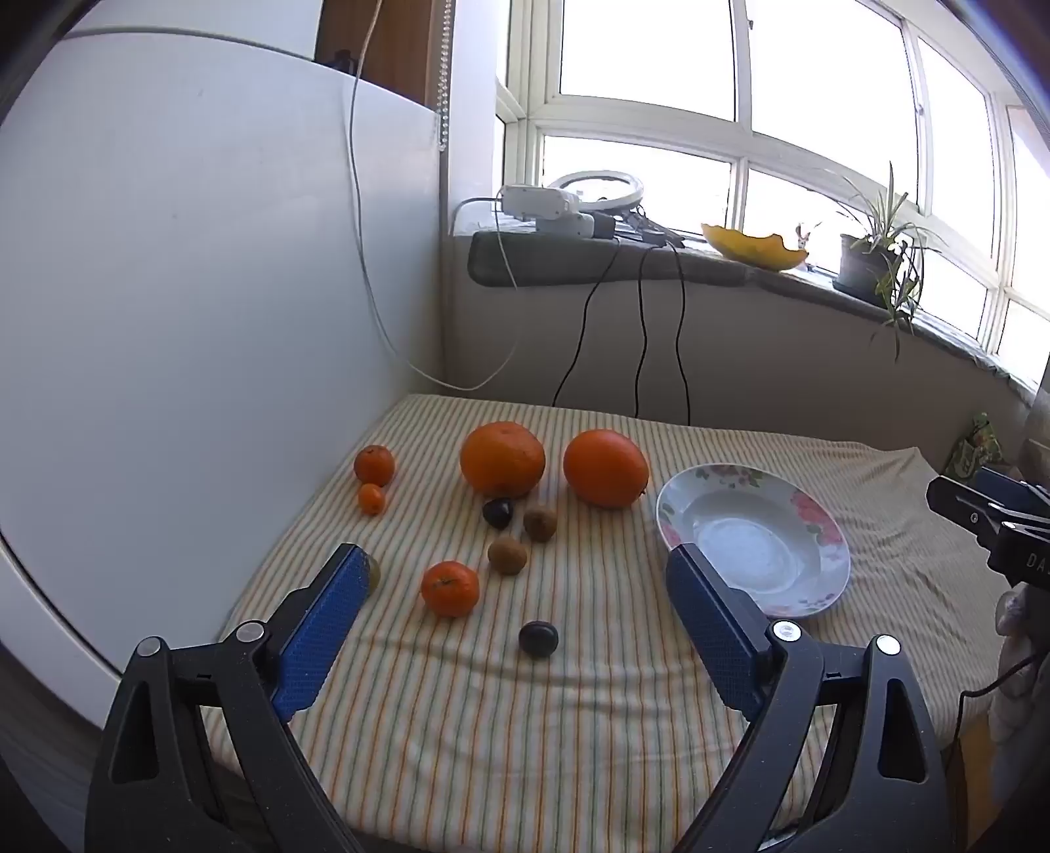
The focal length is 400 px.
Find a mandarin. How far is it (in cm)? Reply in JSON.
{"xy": [450, 589], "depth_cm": 24.0}
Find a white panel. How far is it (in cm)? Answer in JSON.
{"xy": [197, 296], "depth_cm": 18.0}
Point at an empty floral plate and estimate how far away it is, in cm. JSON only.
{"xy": [821, 591], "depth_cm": 22.2}
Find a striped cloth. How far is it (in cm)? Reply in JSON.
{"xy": [525, 722], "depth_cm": 18.4}
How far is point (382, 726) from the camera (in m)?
0.174
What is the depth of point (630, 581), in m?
0.277
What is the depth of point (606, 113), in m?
0.944
